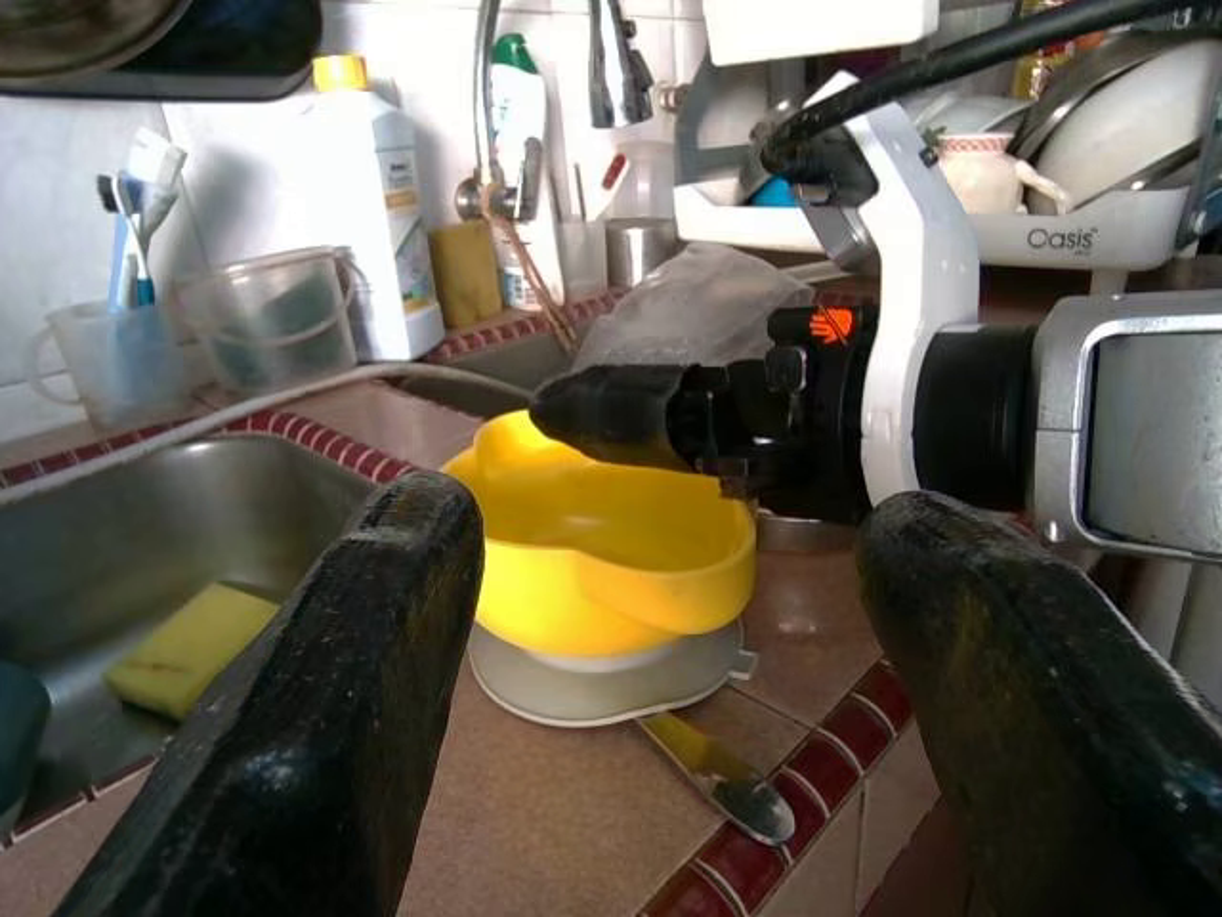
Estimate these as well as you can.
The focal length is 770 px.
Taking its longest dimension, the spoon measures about 2.0 inches.
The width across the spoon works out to 0.6 inches.
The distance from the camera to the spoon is 8.3 inches.
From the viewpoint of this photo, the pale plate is 9.3 inches away.
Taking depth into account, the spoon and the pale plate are 1.8 inches apart.
